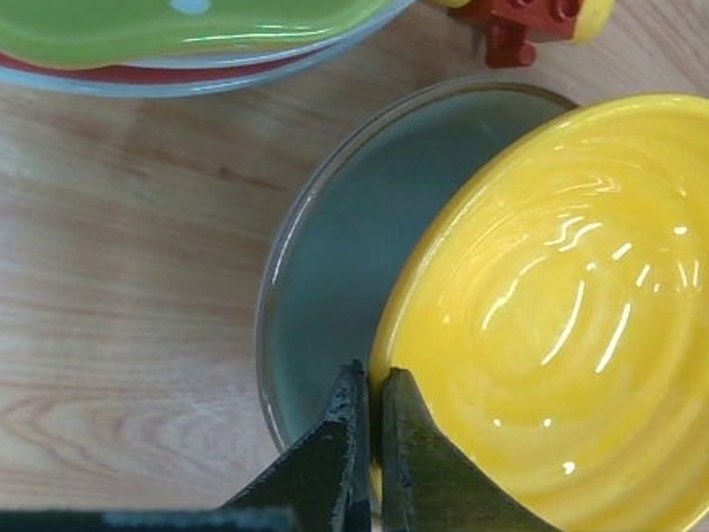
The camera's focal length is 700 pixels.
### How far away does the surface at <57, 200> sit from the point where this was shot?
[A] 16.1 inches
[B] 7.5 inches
B

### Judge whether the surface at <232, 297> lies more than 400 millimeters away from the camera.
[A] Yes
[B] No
B

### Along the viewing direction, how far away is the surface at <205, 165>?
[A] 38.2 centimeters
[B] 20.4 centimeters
B

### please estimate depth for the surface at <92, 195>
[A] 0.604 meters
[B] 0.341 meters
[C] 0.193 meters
C

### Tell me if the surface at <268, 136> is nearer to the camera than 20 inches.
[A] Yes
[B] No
A

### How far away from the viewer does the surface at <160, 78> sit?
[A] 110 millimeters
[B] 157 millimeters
B

